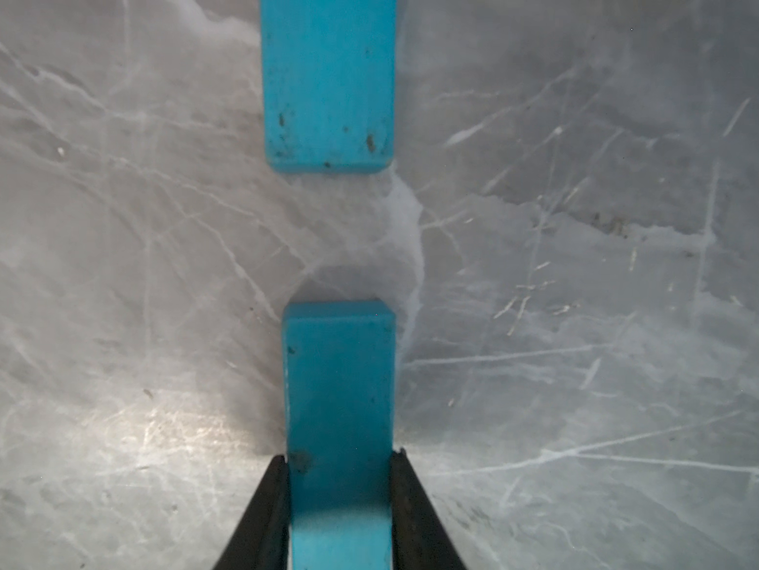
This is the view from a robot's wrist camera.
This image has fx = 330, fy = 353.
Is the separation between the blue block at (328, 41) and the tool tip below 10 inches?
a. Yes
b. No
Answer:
a
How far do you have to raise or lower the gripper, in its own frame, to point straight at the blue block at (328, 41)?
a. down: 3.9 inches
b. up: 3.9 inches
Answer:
b
